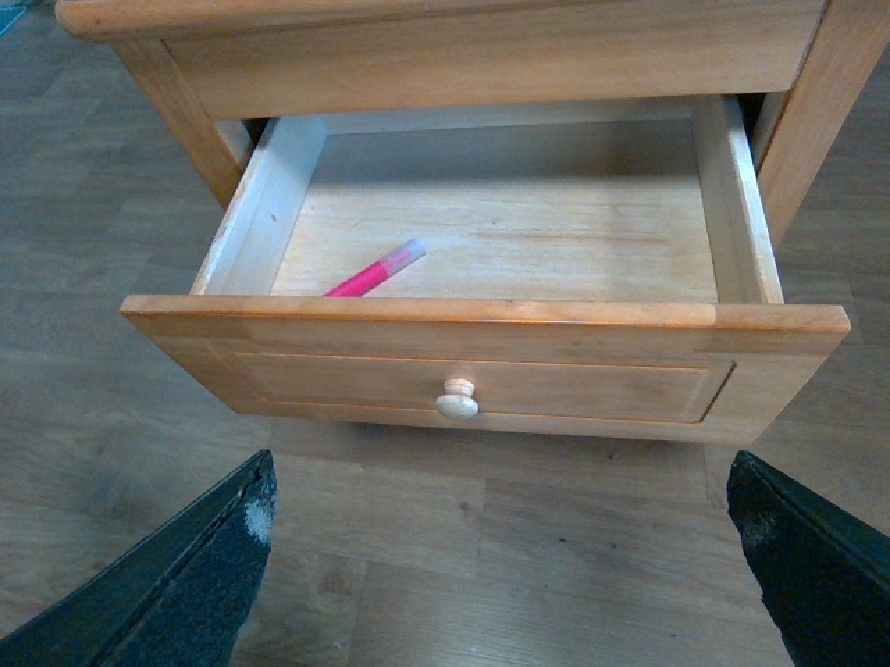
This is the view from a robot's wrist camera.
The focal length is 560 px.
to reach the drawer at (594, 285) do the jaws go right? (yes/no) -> Yes.
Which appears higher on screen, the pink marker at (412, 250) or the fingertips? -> The pink marker at (412, 250).
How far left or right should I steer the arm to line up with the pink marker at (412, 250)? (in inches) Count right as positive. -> -1.4
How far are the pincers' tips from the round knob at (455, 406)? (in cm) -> 21.5
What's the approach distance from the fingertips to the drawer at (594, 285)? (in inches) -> 11.2
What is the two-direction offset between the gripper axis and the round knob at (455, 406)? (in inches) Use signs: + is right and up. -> -0.1, -4.7
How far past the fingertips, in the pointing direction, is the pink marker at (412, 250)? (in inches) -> 12.7
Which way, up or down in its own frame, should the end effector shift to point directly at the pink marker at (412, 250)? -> down
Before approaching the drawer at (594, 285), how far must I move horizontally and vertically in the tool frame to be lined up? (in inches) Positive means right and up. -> 3.8, -3.7
